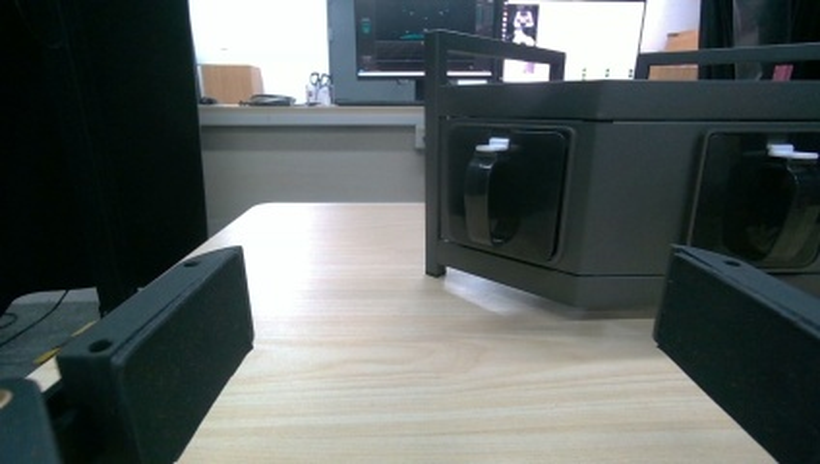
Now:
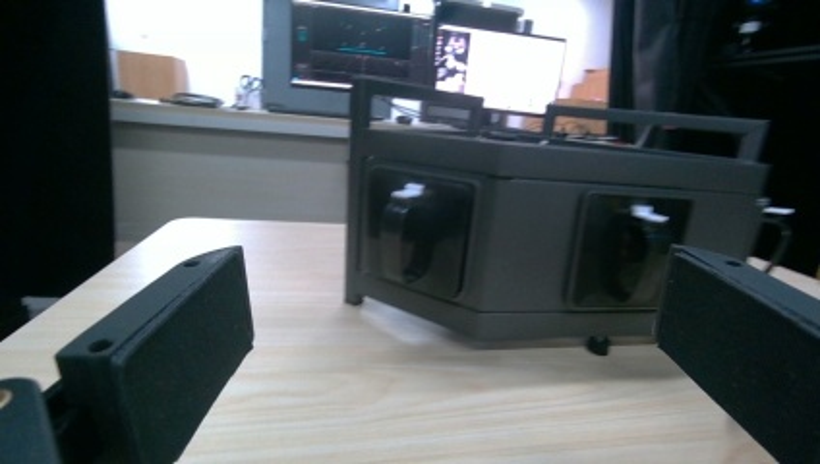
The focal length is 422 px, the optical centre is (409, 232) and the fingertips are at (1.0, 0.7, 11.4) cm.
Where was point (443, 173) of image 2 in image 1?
[531, 122]
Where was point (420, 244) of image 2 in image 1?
[508, 204]
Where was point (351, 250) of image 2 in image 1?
[430, 219]
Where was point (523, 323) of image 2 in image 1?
[627, 289]
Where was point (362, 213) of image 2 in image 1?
[442, 177]
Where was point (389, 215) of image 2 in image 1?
[473, 172]
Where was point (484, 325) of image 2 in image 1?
[584, 291]
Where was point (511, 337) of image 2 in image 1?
[615, 304]
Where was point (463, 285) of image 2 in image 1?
[558, 246]
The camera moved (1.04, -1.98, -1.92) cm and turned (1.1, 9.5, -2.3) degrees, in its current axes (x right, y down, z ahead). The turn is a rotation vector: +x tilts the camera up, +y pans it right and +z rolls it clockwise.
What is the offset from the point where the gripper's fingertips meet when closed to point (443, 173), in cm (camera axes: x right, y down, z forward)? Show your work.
Same point in image 1: (531, 122)
Lens distortion: small
Without the rotation = (531, 122) rotated by (-1.1, -9.5, 2.3) degrees = (462, 138)
Parallax in y = 138 − 173 = -35 px
Pixels from centre = 138 − 232 = -94 px
Depth = (focal length × move down − pixels from centre × move ahead) / parallax = (422 × (-1.98) − (-94) × (-1.92)) / (-35) = (-835.56 − 180.48) / (-35) = -1016.04 / (-35) = 29.0 cm
Right of the camera = (x − centre x) × depth / focal length = (443 − 409) × 29.0 / 422 = 2.3 cm
Down from the camera = (y − centre y) × depth / focal length = (173 − 232) × 29.0 / 422 = -4.1 cm
Offset = (right, down, depth) − fingertips = (2.3, -4.1, 29.0) − (1.0, 0.7, 11.4) = (1.3, -4.8, 17.6) cm
If I closed now, would that point be between the fingertips? no
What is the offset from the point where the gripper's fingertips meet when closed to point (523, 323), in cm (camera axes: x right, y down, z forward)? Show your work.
Same point in image 1: (627, 289)
Lens distortion: small
Without the rotation = (627, 289) rotated by (-1.1, -9.5, 2.3) degrees = (543, 300)
Parallax in y = 300 − 323 = -23 px
Pixels from centre = 300 − 232 = 68 px
Depth = (focal length × move down − pixels from centre × move ahead) / parallax = (422 × (-1.98) − 68 × (-1.92)) / (-23) = (-835.56 − (-130.56)) / (-23) = -705 / (-23) = 30.7 cm
Right of the camera = (x − centre x) × depth / focal length = (523 − 409) × 30.7 / 422 = 8.3 cm
Down from the camera = (y − centre y) × depth / focal length = (323 − 232) × 30.7 / 422 = 6.6 cm
Offset = (right, down, depth) − fingertips = (8.3, 6.6, 30.7) − (1.0, 0.7, 11.4) = (7.3, 5.9, 19.3) cm
If I closed now, would that point be between the fingertips? no
